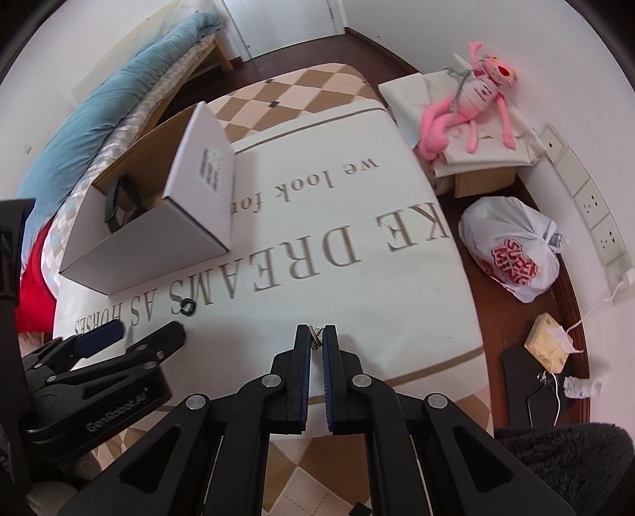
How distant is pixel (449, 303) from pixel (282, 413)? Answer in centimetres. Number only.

11

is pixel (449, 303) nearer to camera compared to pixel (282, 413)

no

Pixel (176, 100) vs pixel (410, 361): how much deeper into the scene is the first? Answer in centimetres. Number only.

144

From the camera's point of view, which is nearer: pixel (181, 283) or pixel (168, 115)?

pixel (181, 283)

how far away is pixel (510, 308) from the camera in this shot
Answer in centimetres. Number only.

48

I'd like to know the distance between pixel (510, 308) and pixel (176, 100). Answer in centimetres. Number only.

264

